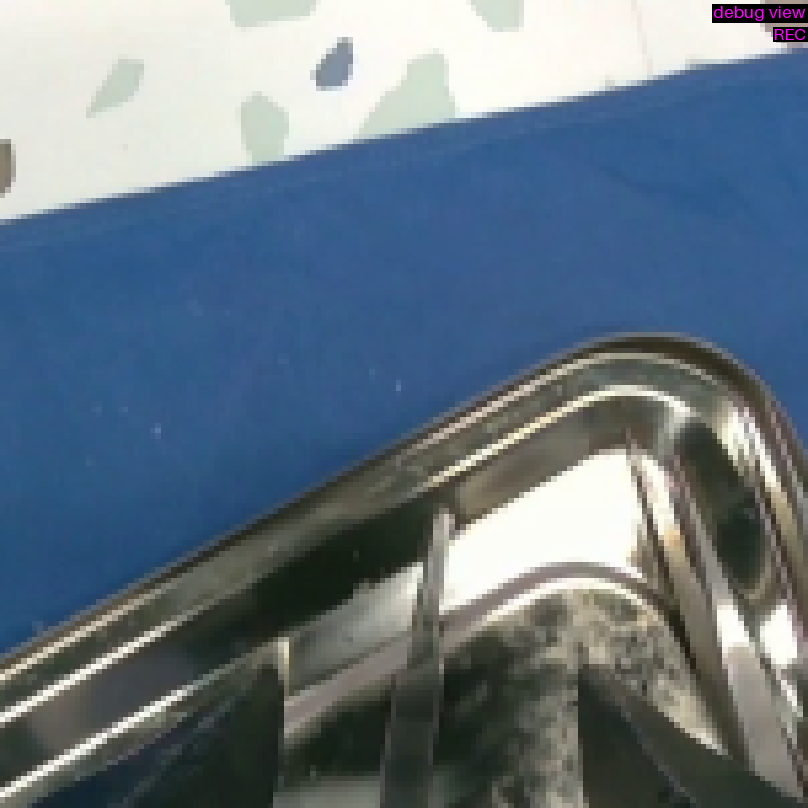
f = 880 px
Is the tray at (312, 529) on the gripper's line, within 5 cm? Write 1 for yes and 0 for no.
1
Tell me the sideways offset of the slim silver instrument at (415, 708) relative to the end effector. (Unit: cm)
About 0.5 cm left, I think.
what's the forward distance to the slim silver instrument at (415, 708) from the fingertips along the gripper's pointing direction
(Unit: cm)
Around 1.2 cm forward.
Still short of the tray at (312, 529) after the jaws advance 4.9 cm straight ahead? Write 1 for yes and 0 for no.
0
